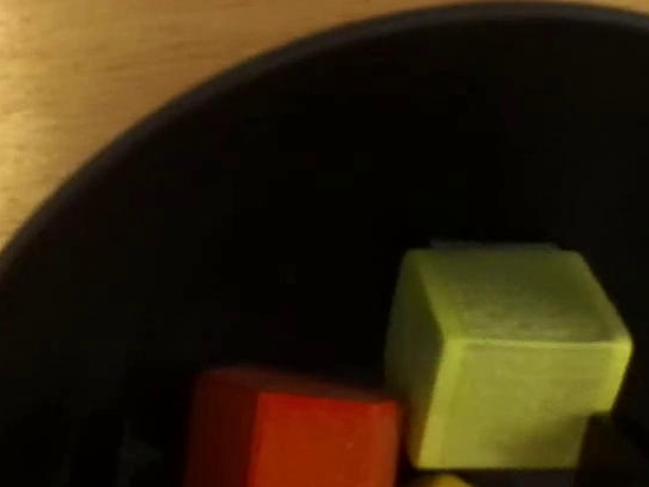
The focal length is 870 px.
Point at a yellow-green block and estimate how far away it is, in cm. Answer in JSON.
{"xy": [510, 343], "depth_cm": 14.4}
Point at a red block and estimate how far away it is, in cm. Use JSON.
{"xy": [289, 485], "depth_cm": 14.6}
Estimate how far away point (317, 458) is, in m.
0.145
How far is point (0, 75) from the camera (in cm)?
16.7
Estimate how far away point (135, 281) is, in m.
0.149
